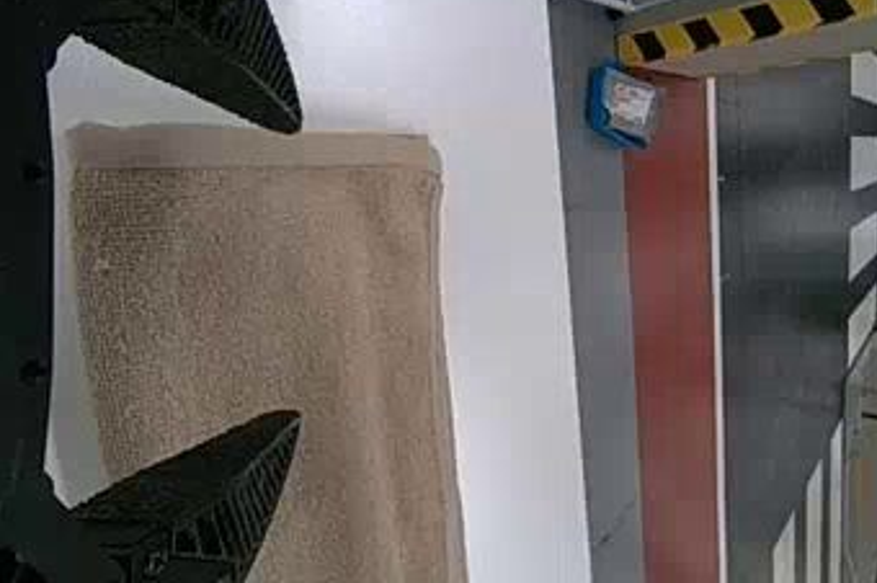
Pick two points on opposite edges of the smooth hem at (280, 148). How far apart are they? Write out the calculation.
True size ≈ 15.7 cm
Endpoints: (70, 145), (434, 151)
Size in pixels = √((434 - 70)² + (151 - 145)²) = 364 px
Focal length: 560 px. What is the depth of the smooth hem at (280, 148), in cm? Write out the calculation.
Depth = focal length × true size / size in pixels = 560 × 15.7 / 364 = 24.2 cm
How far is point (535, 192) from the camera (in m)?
0.38
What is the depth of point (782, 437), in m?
3.99
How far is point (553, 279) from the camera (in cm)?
39.7
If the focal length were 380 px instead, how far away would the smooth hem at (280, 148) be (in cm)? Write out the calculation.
Depth = focal length × true size / size in pixels = 380 × 15.7 / 364 = 16.4 cm
